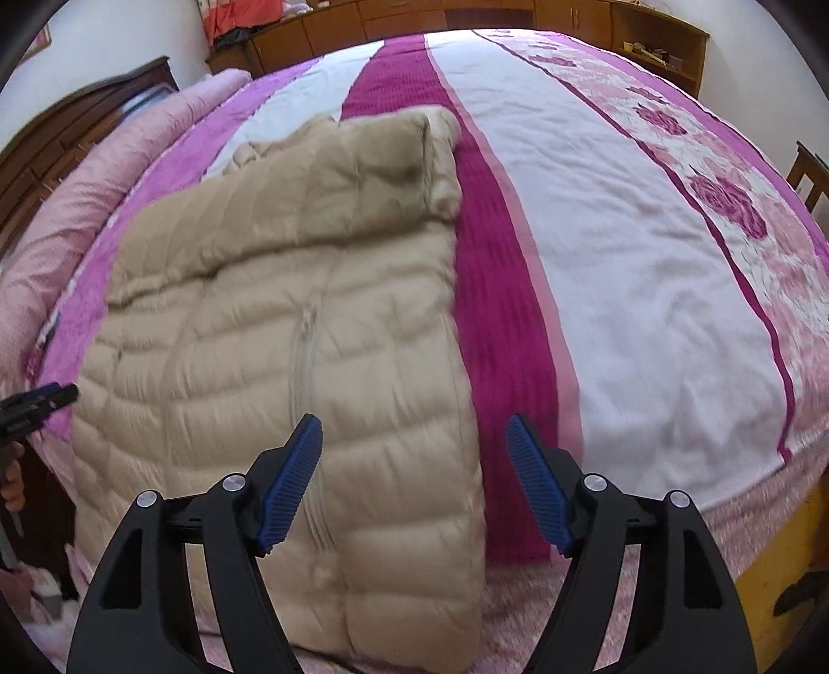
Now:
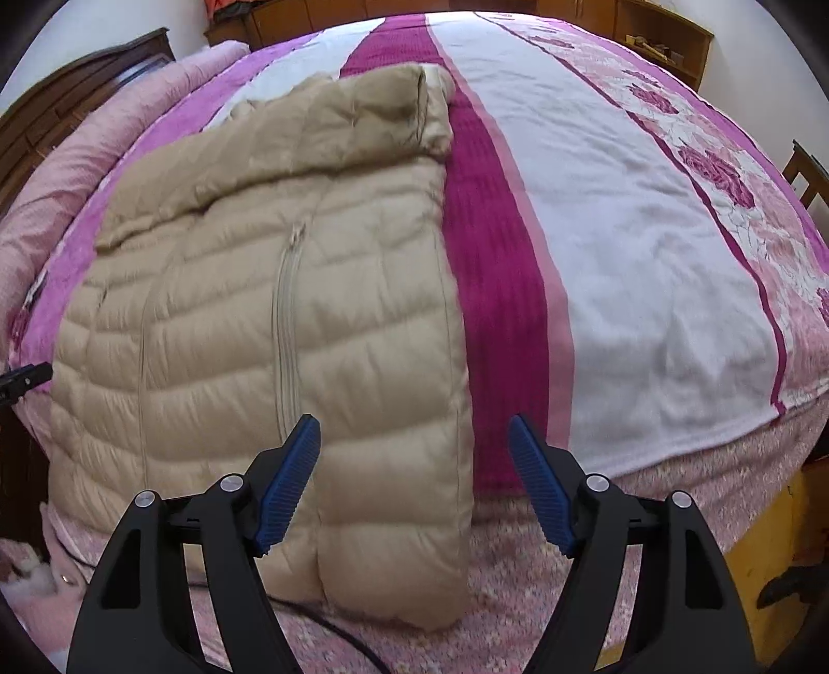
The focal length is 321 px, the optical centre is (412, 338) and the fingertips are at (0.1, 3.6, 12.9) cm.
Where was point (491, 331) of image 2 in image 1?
[504, 427]
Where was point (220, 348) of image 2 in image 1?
[242, 440]
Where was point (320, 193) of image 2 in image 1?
[329, 267]
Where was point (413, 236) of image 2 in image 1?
[425, 330]
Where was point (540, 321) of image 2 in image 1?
[551, 415]
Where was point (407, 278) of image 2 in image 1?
[421, 380]
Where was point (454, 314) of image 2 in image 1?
[467, 420]
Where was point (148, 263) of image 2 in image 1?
[161, 332]
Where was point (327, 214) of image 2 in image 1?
[338, 296]
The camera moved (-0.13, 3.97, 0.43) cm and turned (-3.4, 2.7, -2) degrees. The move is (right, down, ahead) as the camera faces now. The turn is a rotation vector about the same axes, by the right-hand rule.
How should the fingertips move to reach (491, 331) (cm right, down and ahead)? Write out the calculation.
Same point in image 1: (504, 427)
Lens distortion: small
Without the rotation = (504, 427) rotated by (3.4, -2.7, 2) degrees = (484, 409)
Disparity in y = 409 - 331 = 78 px
Pixels from centre = 409 - 338 = 71 px
Depth = (focal length * move down - pixels from centre * move ahead) / disparity = (321 * 3.97 - 71 * 0.43) / 78 = (1274.37 - 30.53) / 78 = 1243.84 / 78 = 15.9 cm
Right of the camera = (x - centre x) * depth / focal length = (491 - 412) * 15.9 / 321 = 3.9 cm
Down from the camera = (y - centre y) * depth / focal length = (331 - 338) * 15.9 / 321 = -0.3 cm
Offset = (right, down, depth) - fingertips = (3.9, -0.3, 15.9) - (0.1, 3.6, 12.9) = (3.8, -3.9, 3.0) cm
Is that point where the fingertips would close? no
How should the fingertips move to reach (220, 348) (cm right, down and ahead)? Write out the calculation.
Same point in image 1: (242, 440)
Lens distortion: too large to triangulate
Estimated depth ~ 15.4 cm
Right of the camera ~ -10.5 cm
Down from the camera ~ 0.5 cm
Offset = (right, down, depth) - fingertips = (-10.5, 0.5, 15.4) - (0.1, 3.6, 12.9) = (-10.6, -3.1, 2.5) cm
Is that point where the fingertips would close? no
